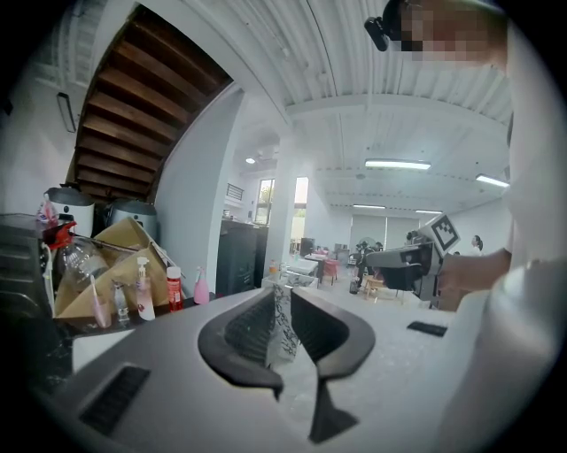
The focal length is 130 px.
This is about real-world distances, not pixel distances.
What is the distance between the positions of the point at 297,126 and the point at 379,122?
1.207 m

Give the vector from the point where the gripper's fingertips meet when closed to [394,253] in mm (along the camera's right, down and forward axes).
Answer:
(196, 0, 87)

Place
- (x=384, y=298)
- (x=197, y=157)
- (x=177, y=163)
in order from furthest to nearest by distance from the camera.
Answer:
(x=384, y=298) → (x=177, y=163) → (x=197, y=157)

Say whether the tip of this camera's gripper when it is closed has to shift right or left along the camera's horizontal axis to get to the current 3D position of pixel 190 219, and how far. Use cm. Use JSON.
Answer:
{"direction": "left", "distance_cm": 85.3}

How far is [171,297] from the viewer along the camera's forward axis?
0.431 metres

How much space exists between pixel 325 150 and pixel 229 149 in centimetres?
206.9

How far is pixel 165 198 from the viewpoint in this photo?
148.0 centimetres

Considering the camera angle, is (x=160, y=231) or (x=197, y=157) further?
(x=160, y=231)

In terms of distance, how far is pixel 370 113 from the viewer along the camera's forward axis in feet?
3.701

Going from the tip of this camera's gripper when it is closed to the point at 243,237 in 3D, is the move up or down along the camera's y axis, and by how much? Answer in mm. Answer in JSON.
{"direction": "down", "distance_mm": 86}

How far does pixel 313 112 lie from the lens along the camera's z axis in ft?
4.319

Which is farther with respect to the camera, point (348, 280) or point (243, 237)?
point (348, 280)

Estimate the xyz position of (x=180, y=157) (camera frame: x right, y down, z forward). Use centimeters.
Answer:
(-136.3, -90.1, 142.8)

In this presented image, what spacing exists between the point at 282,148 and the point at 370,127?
54.48 inches

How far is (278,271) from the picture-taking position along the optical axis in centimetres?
129.4

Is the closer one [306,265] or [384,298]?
[306,265]

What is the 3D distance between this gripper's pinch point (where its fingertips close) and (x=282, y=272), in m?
1.388

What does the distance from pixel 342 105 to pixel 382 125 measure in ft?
2.663

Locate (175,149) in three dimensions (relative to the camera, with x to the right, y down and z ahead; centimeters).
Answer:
(-164.2, -116.5, 158.6)

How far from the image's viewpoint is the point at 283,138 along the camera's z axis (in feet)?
5.867

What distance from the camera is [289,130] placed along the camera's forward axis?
1619 mm

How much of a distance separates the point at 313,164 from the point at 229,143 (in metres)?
2.451

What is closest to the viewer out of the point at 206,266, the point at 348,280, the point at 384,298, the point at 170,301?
the point at 170,301

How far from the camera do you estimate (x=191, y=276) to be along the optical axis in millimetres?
1011

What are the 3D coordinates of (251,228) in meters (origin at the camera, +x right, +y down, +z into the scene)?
(-0.335, 0.051, 1.431)

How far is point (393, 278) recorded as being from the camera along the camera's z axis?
0.213 m

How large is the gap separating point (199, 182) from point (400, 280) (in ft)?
4.621
